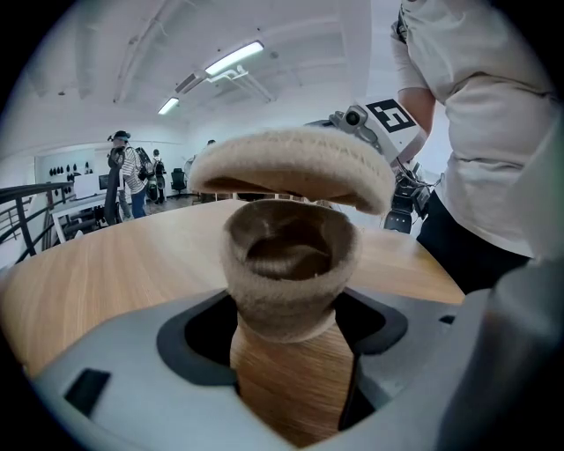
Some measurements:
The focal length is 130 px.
From the camera's point of view, is pixel (176, 195) more than 35 feet away? (yes/no)
no
From the camera's point of view, is pixel (278, 125) more than 20 feet away? (yes/no)
no
From the camera's point of view, is pixel (244, 113) more than 20 feet away? (yes/no)
no
From the camera's point of view, is pixel (378, 259) more than 0.4 feet away? (yes/no)
yes
From the camera's point of view, is pixel (166, 279) more than 0.2 feet away? (yes/no)
yes
From the camera's point of view, is pixel (190, 219) more than 2 feet away? (yes/no)
no
Taking depth into account, what's the distance between pixel (179, 194) and pixel (244, 113) in feet? Leave out the unit.
12.7
